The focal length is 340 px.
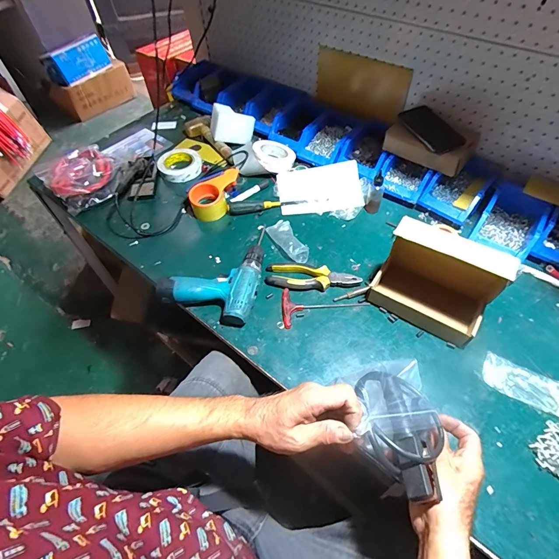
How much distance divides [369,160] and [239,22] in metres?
0.599

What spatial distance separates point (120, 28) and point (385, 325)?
248.7cm

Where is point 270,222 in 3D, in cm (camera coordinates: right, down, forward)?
(-2.1, -14.2, 83.9)

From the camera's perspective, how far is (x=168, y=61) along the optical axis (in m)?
1.357

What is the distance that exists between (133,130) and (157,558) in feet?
3.619

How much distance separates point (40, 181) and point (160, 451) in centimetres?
82.5

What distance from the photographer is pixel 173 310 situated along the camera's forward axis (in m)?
1.014

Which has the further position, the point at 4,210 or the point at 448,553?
the point at 4,210

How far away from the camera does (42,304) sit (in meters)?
1.531

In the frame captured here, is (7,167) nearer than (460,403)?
No

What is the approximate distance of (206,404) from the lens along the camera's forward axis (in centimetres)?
40.5

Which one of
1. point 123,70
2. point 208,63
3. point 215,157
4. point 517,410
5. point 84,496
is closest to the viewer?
point 84,496

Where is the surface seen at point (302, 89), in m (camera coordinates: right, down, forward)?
(0.071, -0.590, 1.048)

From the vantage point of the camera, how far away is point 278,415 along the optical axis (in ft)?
1.256

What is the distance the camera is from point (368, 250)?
78.1cm

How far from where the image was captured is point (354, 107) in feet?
3.608

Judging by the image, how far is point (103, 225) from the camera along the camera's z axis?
83.9 centimetres

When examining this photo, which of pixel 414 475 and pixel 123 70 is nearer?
pixel 414 475

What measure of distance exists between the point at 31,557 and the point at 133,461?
194mm

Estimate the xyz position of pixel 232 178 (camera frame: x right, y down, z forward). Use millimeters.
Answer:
(-120, -260, 866)

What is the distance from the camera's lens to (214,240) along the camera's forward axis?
31.63 inches

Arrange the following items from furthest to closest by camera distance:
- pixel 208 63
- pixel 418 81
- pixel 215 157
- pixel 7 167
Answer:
pixel 7 167, pixel 208 63, pixel 215 157, pixel 418 81

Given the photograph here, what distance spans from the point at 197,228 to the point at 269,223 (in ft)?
0.577
